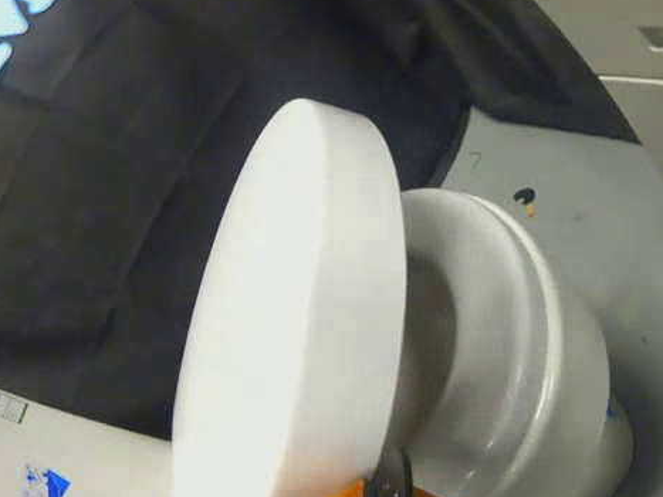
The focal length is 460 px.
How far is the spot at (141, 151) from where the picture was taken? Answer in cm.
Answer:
96.3 cm from the camera.
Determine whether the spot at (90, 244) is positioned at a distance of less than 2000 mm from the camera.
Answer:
yes
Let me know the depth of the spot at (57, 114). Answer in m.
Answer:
Roughly 0.860 m.
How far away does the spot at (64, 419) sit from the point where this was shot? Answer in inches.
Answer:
The camera is 18.0 in from the spot at (64, 419).
